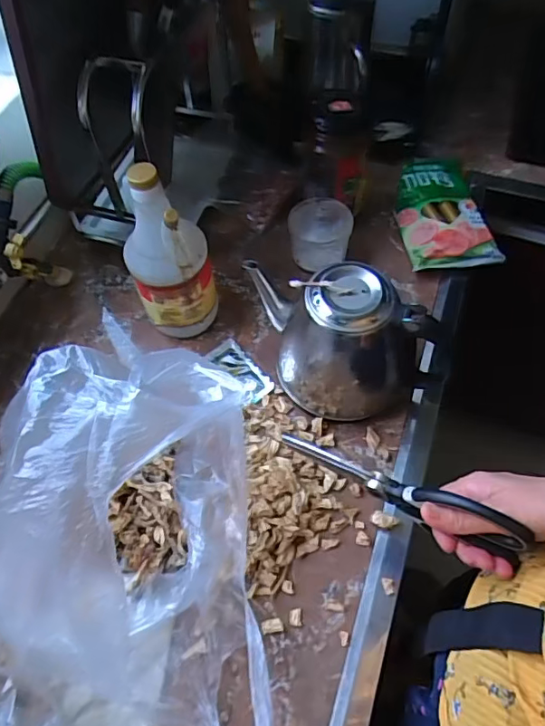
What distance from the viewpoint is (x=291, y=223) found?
0.634 metres

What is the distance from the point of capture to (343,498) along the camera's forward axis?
0.524 metres

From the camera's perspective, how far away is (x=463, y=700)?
34.0 cm

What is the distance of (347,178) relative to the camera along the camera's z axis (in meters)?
0.642

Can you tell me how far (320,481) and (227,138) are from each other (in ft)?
1.674

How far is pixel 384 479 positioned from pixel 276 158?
1.740ft

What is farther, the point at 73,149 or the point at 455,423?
the point at 455,423

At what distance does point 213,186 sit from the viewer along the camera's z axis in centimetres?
73.9

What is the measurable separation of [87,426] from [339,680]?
0.313 meters

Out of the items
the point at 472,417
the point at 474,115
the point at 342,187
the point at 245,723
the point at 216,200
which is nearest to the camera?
the point at 245,723

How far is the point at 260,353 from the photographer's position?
62.6 centimetres

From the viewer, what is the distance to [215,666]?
0.440 m

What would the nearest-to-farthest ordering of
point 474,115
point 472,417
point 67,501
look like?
point 67,501
point 474,115
point 472,417

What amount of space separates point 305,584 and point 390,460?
15.5cm

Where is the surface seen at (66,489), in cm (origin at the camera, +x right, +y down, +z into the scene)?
(-13.7, 8.4, 34.4)

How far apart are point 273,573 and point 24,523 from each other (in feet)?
0.767

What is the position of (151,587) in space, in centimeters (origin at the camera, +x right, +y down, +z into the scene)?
(-10.9, 20.1, 46.4)

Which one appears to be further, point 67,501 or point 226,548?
point 226,548

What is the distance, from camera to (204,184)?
75.2 centimetres

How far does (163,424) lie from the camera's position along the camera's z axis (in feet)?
1.084

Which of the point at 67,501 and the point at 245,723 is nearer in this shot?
the point at 67,501

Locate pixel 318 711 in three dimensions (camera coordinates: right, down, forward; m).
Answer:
(0.039, 0.294, 0.435)

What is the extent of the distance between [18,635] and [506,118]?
924mm
